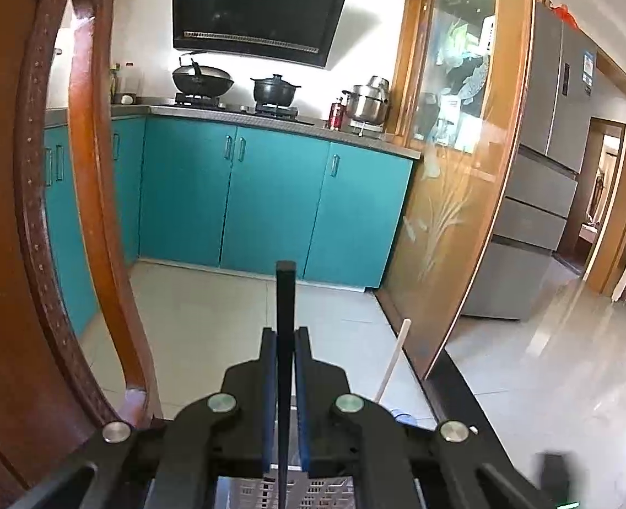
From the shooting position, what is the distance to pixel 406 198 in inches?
62.19

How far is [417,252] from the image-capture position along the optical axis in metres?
1.389

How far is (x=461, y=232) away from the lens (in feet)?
3.561

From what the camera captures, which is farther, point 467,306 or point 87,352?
point 467,306

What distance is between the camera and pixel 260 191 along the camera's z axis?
1.460 m

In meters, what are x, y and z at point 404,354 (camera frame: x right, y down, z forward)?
(0.386, 0.413, 1.336)

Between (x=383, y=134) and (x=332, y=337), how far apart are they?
1.145m

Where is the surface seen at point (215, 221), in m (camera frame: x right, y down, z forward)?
(-0.438, -0.151, 1.490)

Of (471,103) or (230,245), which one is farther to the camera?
(230,245)

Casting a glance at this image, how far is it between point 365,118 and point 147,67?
1251 mm

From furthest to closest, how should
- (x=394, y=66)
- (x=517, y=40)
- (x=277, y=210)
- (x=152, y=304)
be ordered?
(x=394, y=66), (x=277, y=210), (x=152, y=304), (x=517, y=40)

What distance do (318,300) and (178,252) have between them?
2.307 ft

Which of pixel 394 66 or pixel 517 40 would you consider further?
pixel 394 66

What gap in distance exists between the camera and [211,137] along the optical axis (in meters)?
1.336

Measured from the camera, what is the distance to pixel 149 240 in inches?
58.25

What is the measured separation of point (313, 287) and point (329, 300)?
131 mm

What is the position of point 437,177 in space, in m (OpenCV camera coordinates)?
(0.516, -0.316, 1.315)

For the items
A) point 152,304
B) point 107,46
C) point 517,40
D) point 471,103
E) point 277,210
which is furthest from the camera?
point 277,210

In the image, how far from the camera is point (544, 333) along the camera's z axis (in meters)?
1.794

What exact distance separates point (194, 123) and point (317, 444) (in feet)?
4.774

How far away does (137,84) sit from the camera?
155.6 centimetres

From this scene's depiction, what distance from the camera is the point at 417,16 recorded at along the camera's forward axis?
1.531 meters

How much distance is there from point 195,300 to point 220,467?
54.93 inches
